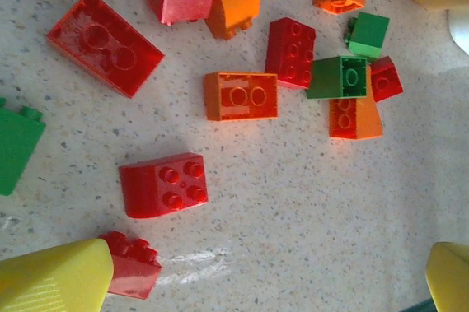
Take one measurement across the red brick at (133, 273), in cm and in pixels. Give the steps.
Actual size ~ 3.4 cm
Edges: (128, 237), (137, 298)
Apparent size = sqrt((137 - 128)**2 + (298 - 237)**2) = 62 px
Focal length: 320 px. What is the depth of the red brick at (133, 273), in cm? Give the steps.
Depth = focal length * actual size / apparent size = 320 * 3.4 / 62 = 17.5 cm
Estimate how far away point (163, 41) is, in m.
0.20
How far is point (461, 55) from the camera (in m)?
0.45
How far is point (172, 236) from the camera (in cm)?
21.7
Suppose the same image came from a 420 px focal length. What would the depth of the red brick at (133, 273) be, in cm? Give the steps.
Depth = focal length * actual size / apparent size = 420 * 3.4 / 62 = 23.0 cm
